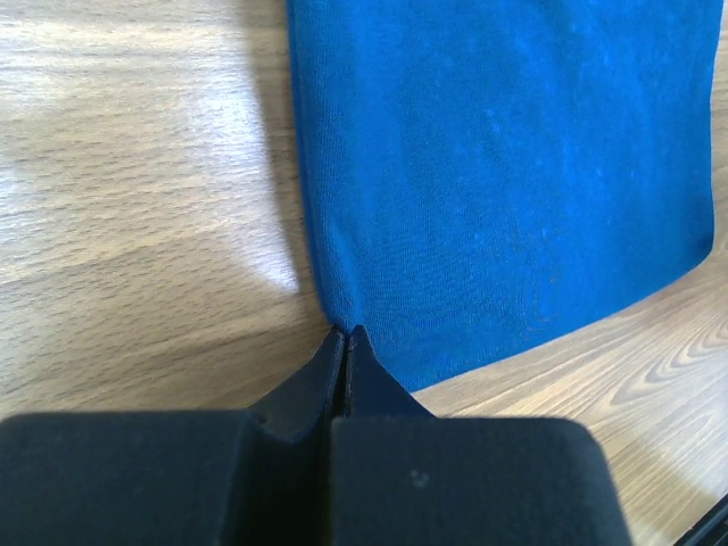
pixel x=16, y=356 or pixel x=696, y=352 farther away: pixel x=696, y=352
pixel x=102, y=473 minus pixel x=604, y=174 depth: -17 cm
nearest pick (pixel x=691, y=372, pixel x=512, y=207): pixel x=512, y=207
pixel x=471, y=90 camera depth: 15 cm
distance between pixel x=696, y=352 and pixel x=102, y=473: 37 cm
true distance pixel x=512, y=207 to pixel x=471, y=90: 5 cm
